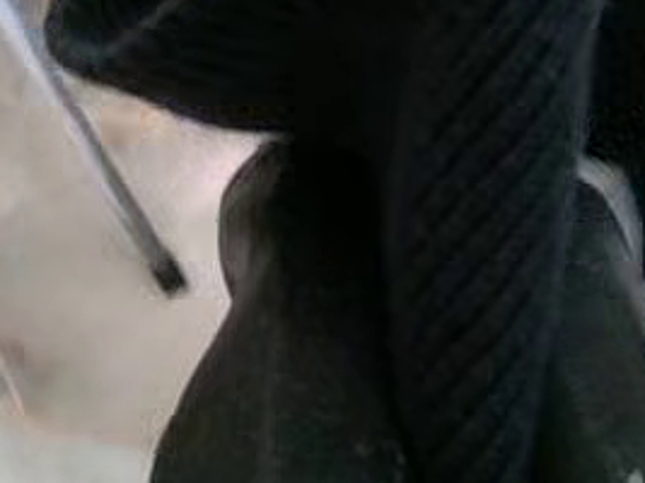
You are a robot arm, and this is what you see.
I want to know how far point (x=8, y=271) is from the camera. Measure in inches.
36.3 inches
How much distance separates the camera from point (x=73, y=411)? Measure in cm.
86.1 centimeters
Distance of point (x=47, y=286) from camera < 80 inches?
yep
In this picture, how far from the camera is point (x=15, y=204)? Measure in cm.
95.4 centimeters
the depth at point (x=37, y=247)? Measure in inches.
36.6 inches
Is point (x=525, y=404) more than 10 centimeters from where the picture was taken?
nope
